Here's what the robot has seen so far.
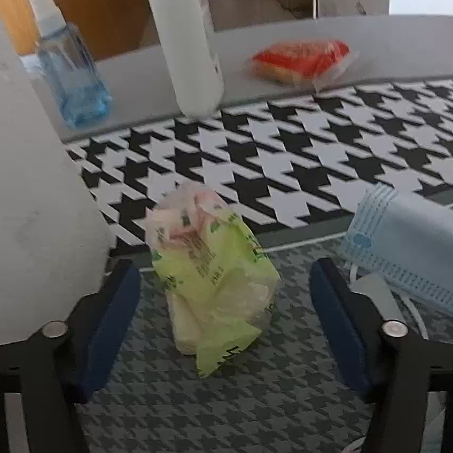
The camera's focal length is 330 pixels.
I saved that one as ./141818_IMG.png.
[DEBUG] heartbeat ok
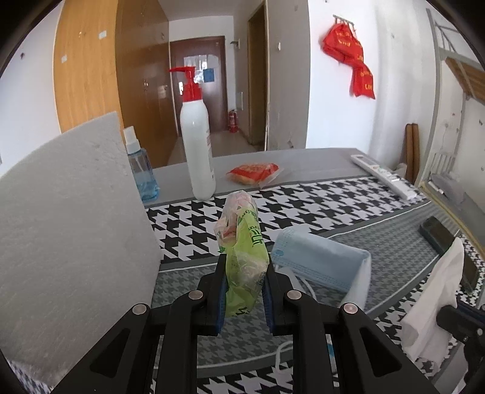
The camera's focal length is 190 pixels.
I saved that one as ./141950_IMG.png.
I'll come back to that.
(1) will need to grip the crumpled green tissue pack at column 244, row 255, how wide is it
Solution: Around 22 millimetres, I'd say.
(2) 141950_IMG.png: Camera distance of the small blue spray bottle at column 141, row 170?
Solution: Roughly 260 millimetres.
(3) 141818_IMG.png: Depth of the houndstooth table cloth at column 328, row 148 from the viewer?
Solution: The camera is 203 millimetres from the houndstooth table cloth at column 328, row 148.
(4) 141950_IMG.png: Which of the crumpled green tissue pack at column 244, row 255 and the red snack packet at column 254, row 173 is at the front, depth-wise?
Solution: The crumpled green tissue pack, by the look of it.
